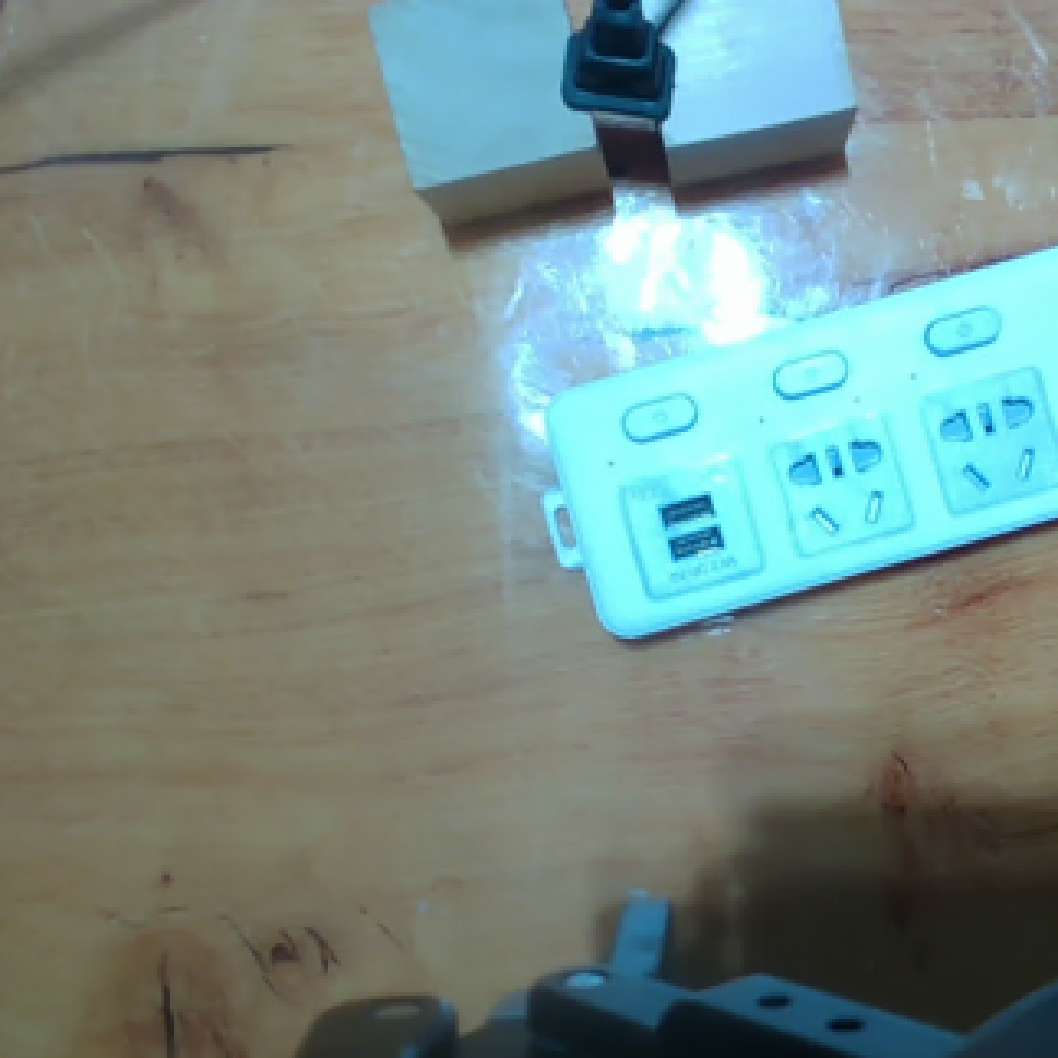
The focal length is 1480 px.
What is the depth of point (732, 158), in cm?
39.8
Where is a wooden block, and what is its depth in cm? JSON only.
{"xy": [499, 149], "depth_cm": 37.3}
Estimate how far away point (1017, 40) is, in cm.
42.2
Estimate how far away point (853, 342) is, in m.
0.395
